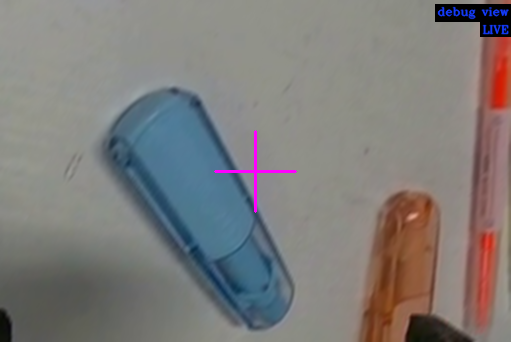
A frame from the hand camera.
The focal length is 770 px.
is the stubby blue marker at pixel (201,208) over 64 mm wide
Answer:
Nope.
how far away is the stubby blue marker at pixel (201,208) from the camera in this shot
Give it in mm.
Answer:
211
